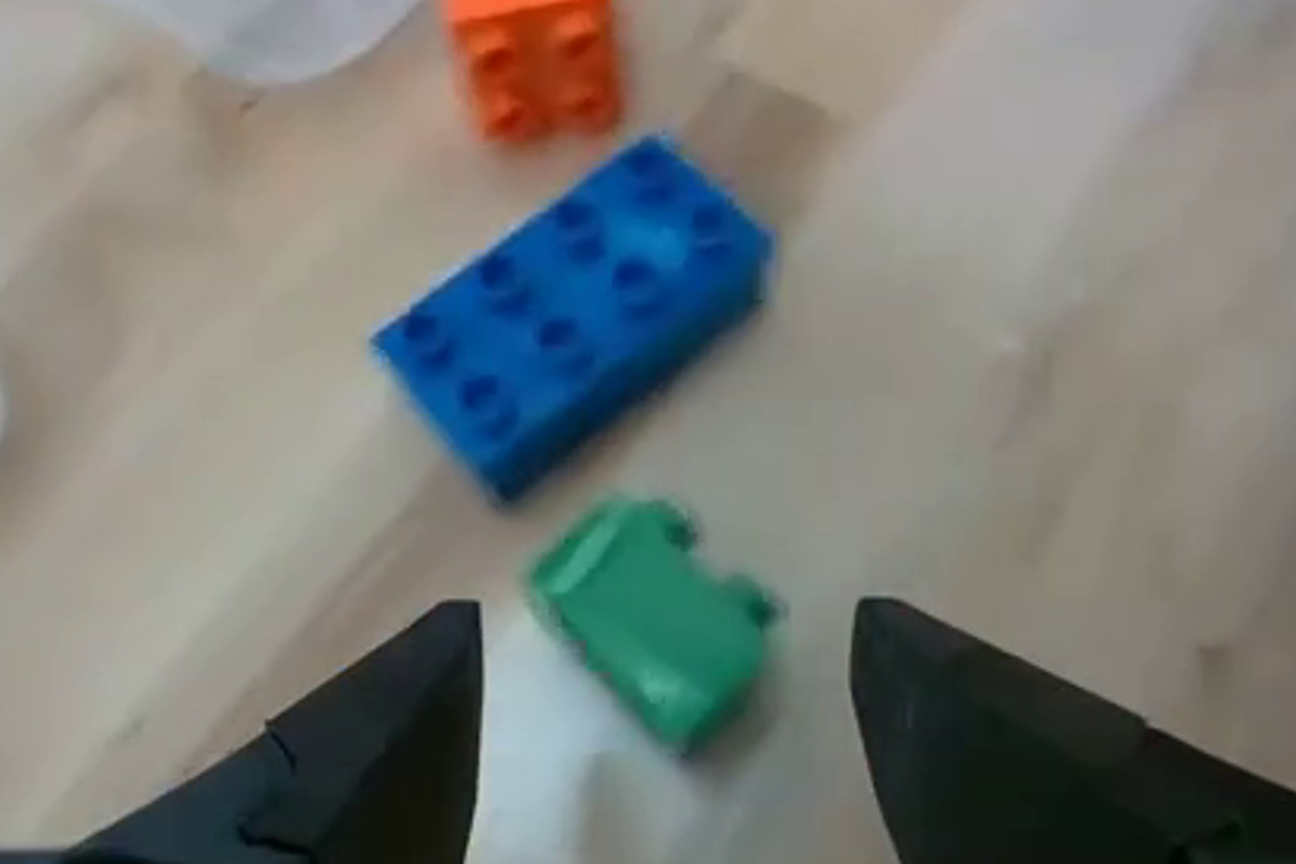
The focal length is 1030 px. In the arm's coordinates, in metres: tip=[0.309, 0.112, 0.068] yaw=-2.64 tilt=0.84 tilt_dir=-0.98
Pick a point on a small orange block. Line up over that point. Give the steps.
Small orange block: pixel (534, 23)
Where the gripper would land: (670, 725)
Gap right in the image: about -0.019 m
Gap up in the image: about 0.124 m
Image right, in the arm's axes = (cos(yaw), sin(yaw)) = (cos(-2.64), sin(-2.64)) = (-0.877, -0.481)
Image up, in the arm's axes = (-sin(yaw), cos(yaw)) = (0.481, -0.877)
Move = gap right * image right + gap up * image up = -0.019 * (-0.877, -0.481) + 0.124 * (0.481, -0.877) = (0.076, -0.100) m
Goal = tip + move = (0.309, 0.112) + (0.076, -0.100) = (0.385, 0.012) m
Distance to move = sqrt(0.076^2 + (-0.100)^2) = 0.126 m
Already lined up (within 0.02 m)? 0.126 >= 0.02, so no
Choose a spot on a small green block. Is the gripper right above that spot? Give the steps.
Small green block: pixel (651, 629)
Where the gripper would land: (670, 725)
Gap right in the image: about -0.002 m
Gap up in the image: about 0.013 m
Image right, in the arm's axes = (cos(yaw), sin(yaw)) = (cos(-2.64), sin(-2.64)) = (-0.877, -0.481)
Image up, in the arm's axes = (-sin(yaw), cos(yaw)) = (0.481, -0.877)
Move = gap right * image right + gap up * image up = -0.002 * (-0.877, -0.481) + 0.013 * (0.481, -0.877) = (0.008, -0.010) m
Goal = tip + move = (0.309, 0.112) + (0.008, -0.010) = (0.317, 0.102) m
Distance to move = sqrt(0.008^2 + (-0.010)^2) = 0.013 m
Lined up (within 0.02 m)? 0.013 < 0.02, so yes
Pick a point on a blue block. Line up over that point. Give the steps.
Blue block: pixel (578, 307)
Where the gripper would land: (670, 725)
Gap right in the image: about -0.012 m
Gap up in the image: about 0.072 m
Image right, in the arm's axes = (cos(yaw), sin(yaw)) = (cos(-2.64), sin(-2.64)) = (-0.877, -0.481)
Image up, in the arm's axes = (-sin(yaw), cos(yaw)) = (0.481, -0.877)
Move = gap right * image right + gap up * image up = -0.012 * (-0.877, -0.481) + 0.072 * (0.481, -0.877) = (0.045, -0.057) m
Goal = tip + move = (0.309, 0.112) + (0.045, -0.057) = (0.354, 0.055) m
Distance to move = sqrt(0.045^2 + (-0.057)^2) = 0.073 m
Already lined up (within 0.02 m)? 0.073 >= 0.02, so no
